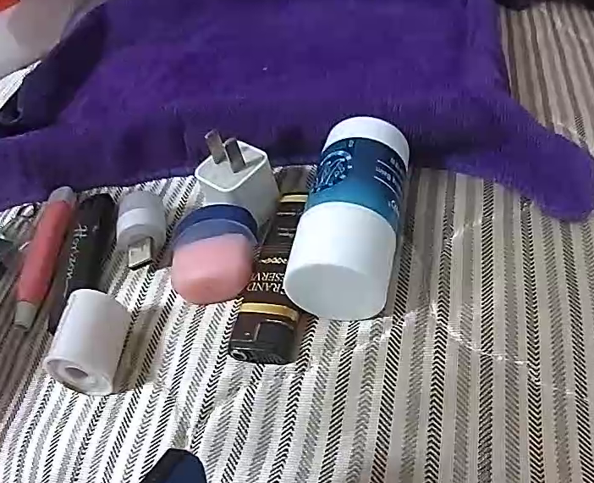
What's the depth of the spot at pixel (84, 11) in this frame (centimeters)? The distance between the lens and the spot at pixel (84, 11) is 47.3 centimeters.
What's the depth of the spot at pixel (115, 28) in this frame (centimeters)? The distance between the lens and the spot at pixel (115, 28) is 41.6 centimeters.
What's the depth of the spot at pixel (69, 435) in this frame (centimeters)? The distance between the lens and the spot at pixel (69, 435) is 18.2 centimeters.
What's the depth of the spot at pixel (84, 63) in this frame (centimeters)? The distance between the lens and the spot at pixel (84, 63) is 39.3 centimeters.
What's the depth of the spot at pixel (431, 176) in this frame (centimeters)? The distance between the lens and the spot at pixel (431, 176) is 22.3 centimeters.
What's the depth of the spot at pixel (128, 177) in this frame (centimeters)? The distance between the lens and the spot at pixel (128, 177) is 27.1 centimeters.
